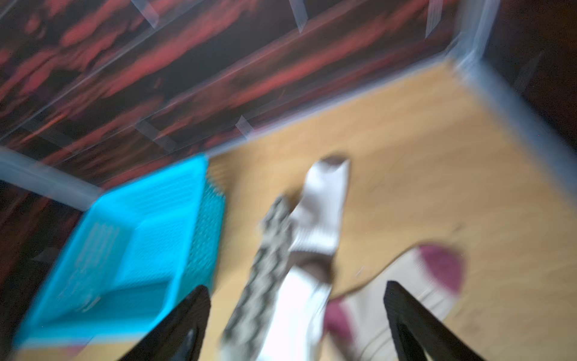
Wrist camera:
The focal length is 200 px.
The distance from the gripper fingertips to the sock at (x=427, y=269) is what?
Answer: approx 225 mm
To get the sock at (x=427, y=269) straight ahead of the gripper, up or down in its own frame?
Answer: down
